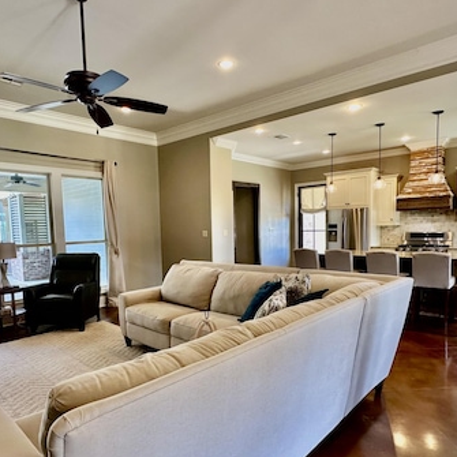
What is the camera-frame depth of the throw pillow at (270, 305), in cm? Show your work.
Opposite edges: (253, 317), (287, 297)
True span across the view ≈ 25.2 cm
Span in pixels = √((287 - 253)² + (317 - 297)²) = 39 px
Focal length ≈ 350 px
Depth = focal length · true span / span in pixels = 350 · 25.2 / 39 = 226.2 cm
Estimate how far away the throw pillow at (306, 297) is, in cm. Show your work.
Opposite edges: (289, 305), (329, 289)
True span across the view ≈ 27.5 cm
Span in pixels = √((329 - 289)² + (305 - 289)²) = 43 px
Depth = focal length · true span / span in pixels = 350 · 27.5 / 43 = 223.8 cm
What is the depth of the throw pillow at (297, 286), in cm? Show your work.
Opposite edges: (287, 274), (293, 304)
True span across the view ≈ 22.1 cm
Span in pixels = √((293 - 287)² + (304 - 274)²) = 31 px
Depth = focal length · true span / span in pixels = 350 · 22.1 / 31 = 249.5 cm
